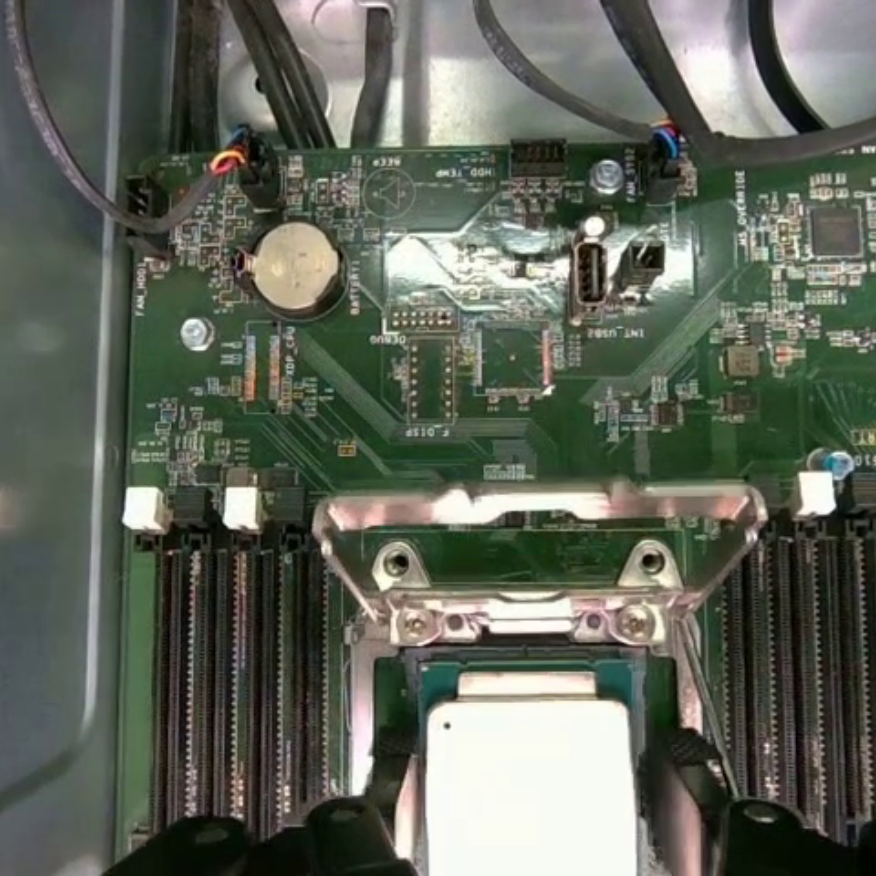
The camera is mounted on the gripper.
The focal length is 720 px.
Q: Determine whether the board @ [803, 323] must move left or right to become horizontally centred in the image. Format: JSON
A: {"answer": "left"}
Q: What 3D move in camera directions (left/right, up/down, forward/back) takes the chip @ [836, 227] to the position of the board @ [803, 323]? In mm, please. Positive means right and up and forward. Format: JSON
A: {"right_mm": -8, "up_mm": -22, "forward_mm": -1}
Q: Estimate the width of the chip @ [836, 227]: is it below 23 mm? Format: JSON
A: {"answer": true}
